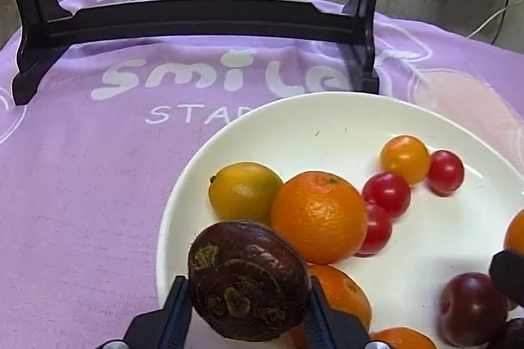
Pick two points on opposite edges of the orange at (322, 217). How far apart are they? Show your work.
Real size ≈ 4.5 cm
Opposite edges: (286, 182), (357, 250)
Size in pixels = √((357 − 286)² + (250 − 182)²) = 98 px
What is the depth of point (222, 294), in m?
0.103
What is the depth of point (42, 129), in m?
0.250
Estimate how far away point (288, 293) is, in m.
0.098
